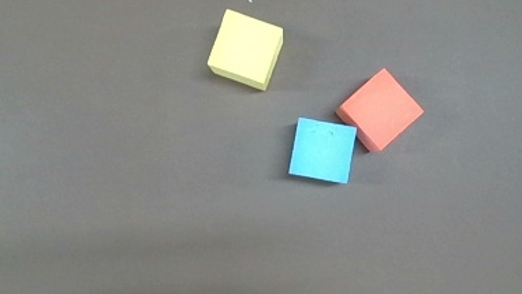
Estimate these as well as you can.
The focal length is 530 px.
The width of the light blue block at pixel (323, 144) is 0.059 meters.
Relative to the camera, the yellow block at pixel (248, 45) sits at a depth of 0.543 meters.
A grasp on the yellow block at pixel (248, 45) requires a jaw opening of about 0.063 meters.
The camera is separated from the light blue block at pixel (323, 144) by 0.544 meters.
